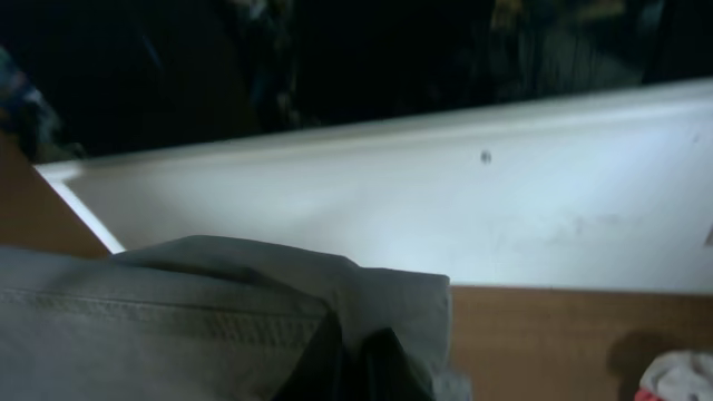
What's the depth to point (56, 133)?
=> 0.970m.
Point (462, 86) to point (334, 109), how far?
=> 0.243m.
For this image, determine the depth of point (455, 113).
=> 0.617m.
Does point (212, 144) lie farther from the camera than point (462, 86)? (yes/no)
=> Yes.
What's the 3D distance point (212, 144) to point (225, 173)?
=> 0.078m.
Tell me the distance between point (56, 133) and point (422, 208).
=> 0.998m.
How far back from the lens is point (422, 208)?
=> 0.704m.
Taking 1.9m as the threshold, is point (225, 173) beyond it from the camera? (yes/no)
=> No.
